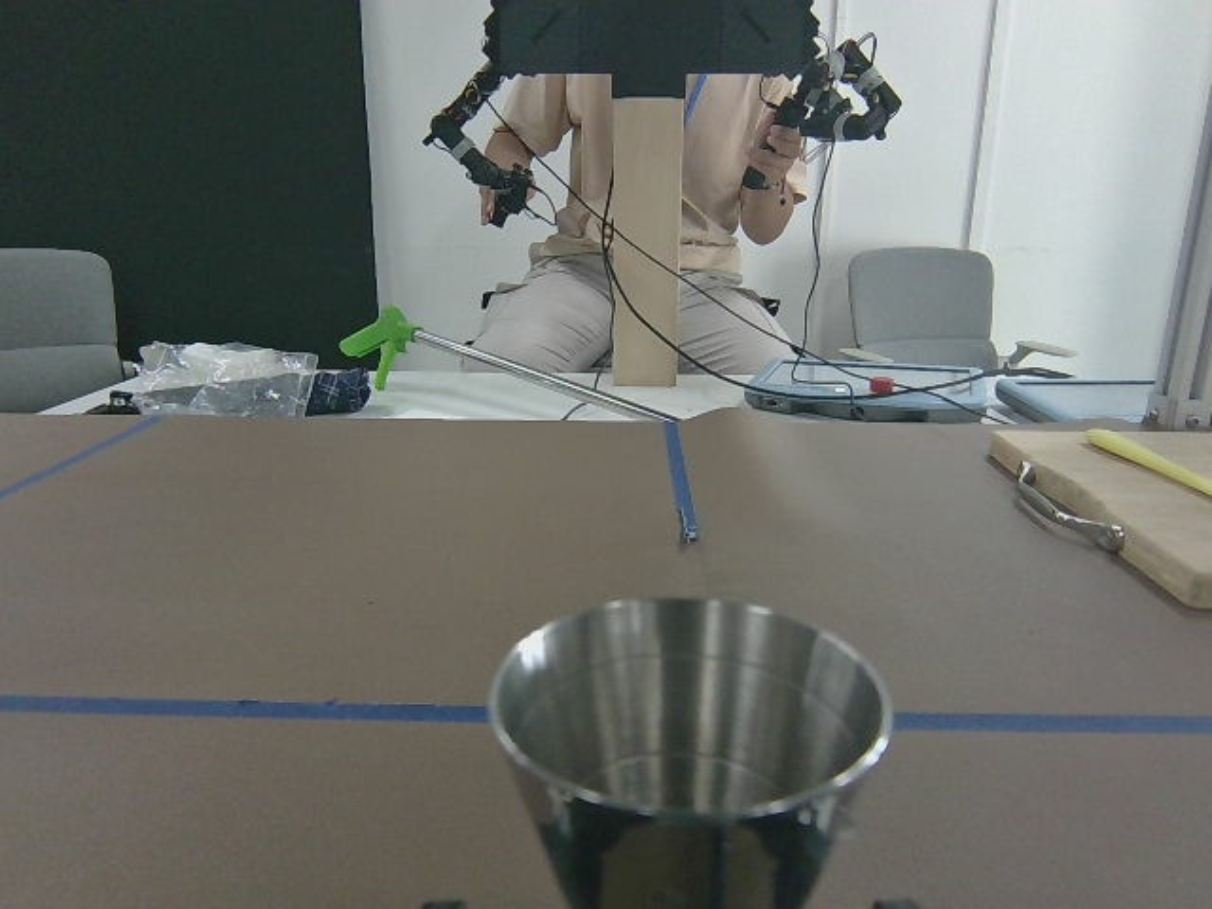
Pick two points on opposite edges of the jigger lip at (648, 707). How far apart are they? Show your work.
Physical size ≈ 5.1 cm
Opposite edges: (489, 700), (892, 719)
Apparent size = sqrt((892 - 489)^2 + (719 - 700)^2) = 403 px
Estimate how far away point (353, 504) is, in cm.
50.6
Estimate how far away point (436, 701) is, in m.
0.312
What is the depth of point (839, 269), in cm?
253.9
